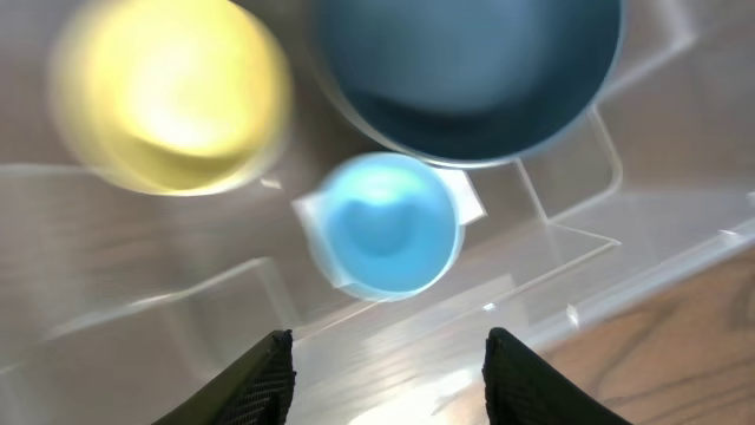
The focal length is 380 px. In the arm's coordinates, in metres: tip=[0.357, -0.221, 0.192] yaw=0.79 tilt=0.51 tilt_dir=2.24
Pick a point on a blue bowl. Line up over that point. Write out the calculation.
Blue bowl: pixel (389, 214)
Where the gripper would land: (360, 269)
Offset right in the image ≈ 0.021 m
Offset up in the image ≈ 0.042 m
Image right, in the arm's axes = (cos(yaw), sin(yaw)) = (cos(0.79), sin(0.79)) = (0.704, 0.710)
Image up, in the arm's axes = (-sin(yaw), cos(yaw)) = (-0.710, 0.704)
Move = offset right × image right + offset up × image up = 0.021 × (0.704, 0.710) + 0.042 × (-0.710, 0.704) = (-0.015, 0.044) m
Goal = tip + move = (0.357, -0.221) + (-0.015, 0.044) = (0.342, -0.177) m
Distance to move = √((-0.015)² + 0.044²) = 0.046 m
Lined up to begin with (within 0.02 m)? 0.046 ≥ 0.02, so no
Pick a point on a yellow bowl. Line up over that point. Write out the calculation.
Yellow bowl: pixel (171, 82)
Where the gripper would land: (360, 269)
Offset right in the image ≈ -0.125 m
Offset up in the image ≈ 0.125 m
Image right, in the arm's axes = (cos(yaw), sin(yaw)) = (cos(0.79), sin(0.79)) = (0.704, 0.710)
Image up, in the arm's axes = (-sin(yaw), cos(yaw)) = (-0.710, 0.704)
Move = offset right × image right + offset up × image up = -0.125 × (0.704, 0.710) + 0.125 × (-0.710, 0.704) = (-0.177, -0.001) m
Goal = tip + move = (0.357, -0.221) + (-0.177, -0.001) = (0.180, -0.222) m
Distance to move = √((-0.177)² + (-0.001)²) = 0.177 m
Lined up to begin with (within 0.02 m)? 0.177 ≥ 0.02, so no
